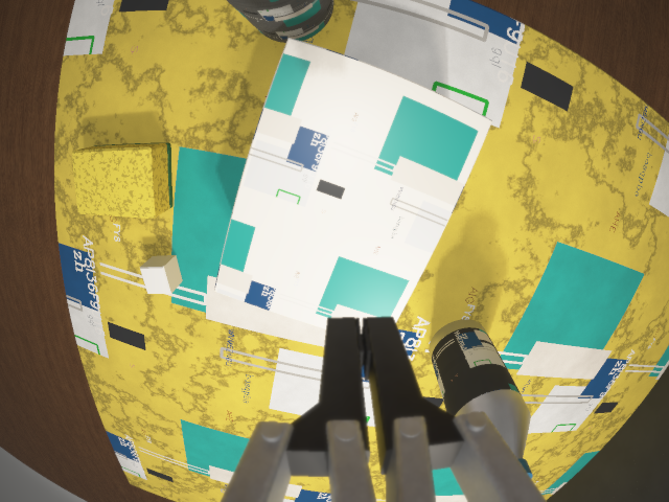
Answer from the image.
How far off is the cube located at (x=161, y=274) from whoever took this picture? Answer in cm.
Roughly 27.9 centimeters.
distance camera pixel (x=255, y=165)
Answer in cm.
It's about 18.4 centimeters away.
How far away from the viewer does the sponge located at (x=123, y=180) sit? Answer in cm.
23.7 centimeters from the camera.
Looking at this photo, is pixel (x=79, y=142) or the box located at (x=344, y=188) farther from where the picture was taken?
Pixel (x=79, y=142) is the more distant one.
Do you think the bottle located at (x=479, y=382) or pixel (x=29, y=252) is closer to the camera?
It looks like the bottle located at (x=479, y=382) is nearer.
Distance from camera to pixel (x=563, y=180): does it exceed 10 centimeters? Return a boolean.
true
